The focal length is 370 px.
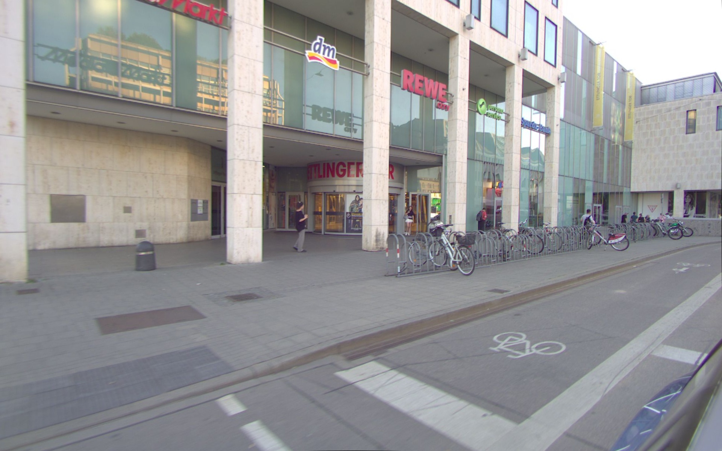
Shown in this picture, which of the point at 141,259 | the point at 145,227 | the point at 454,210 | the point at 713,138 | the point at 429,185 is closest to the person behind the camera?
the point at 141,259

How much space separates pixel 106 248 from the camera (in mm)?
12633

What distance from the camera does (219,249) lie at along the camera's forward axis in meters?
13.0

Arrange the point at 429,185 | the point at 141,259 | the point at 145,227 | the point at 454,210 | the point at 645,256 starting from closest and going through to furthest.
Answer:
the point at 141,259, the point at 645,256, the point at 145,227, the point at 454,210, the point at 429,185

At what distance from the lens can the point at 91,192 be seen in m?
13.1

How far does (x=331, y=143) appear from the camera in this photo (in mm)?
16819

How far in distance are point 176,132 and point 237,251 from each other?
273 inches

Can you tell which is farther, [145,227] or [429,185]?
[429,185]

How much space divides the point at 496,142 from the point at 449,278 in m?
19.1

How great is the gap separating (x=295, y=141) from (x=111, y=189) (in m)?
7.14

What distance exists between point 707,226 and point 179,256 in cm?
3482

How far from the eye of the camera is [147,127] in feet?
44.9

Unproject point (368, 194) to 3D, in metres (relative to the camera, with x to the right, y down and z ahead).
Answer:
(0.46, -0.93, 13.63)

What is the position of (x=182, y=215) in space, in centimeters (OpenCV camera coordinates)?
(-706, -23, 1516)

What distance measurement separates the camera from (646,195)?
153 ft

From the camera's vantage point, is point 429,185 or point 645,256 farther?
point 429,185

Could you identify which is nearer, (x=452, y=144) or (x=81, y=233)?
(x=81, y=233)

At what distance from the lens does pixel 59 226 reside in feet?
40.8

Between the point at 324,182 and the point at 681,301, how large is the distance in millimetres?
16987

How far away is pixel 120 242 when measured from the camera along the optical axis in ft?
44.9

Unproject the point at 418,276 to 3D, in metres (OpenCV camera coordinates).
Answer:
(1.42, 1.22, 8.52)

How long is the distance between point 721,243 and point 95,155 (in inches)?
1097

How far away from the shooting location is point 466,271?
878cm
